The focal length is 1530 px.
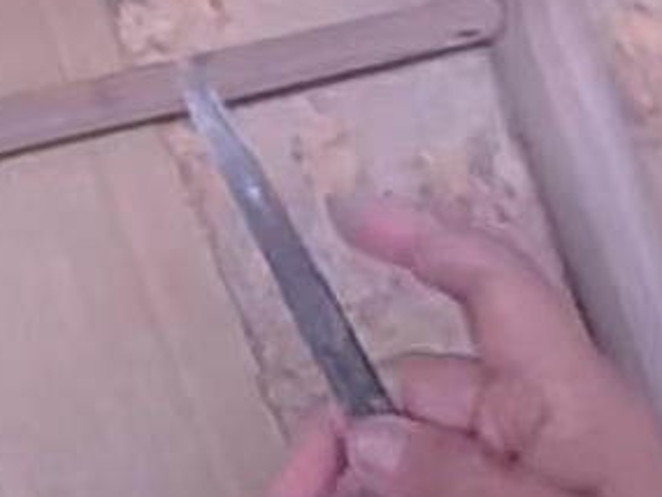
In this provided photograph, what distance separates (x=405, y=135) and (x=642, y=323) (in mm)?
129

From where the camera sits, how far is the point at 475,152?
68.0 cm

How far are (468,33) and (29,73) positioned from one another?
0.185 metres

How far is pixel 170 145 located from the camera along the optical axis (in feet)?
2.065

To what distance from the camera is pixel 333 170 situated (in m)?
0.653

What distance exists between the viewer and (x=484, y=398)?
368 millimetres

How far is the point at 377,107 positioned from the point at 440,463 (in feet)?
1.114

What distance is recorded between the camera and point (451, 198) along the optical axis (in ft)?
2.199

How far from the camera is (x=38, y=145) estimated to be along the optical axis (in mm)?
606

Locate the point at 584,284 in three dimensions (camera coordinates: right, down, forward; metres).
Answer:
(0.107, 0.015, 0.656)

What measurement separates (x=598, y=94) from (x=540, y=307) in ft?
1.037

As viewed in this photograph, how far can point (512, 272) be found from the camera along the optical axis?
359 millimetres

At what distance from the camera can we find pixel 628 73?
2.347 feet

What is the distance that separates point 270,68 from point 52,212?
107 millimetres

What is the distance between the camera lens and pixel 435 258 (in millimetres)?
367

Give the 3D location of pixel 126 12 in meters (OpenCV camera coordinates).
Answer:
(-0.086, -0.099, 0.646)

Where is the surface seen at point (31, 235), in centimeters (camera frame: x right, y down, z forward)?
(-11.7, -0.5, 59.5)
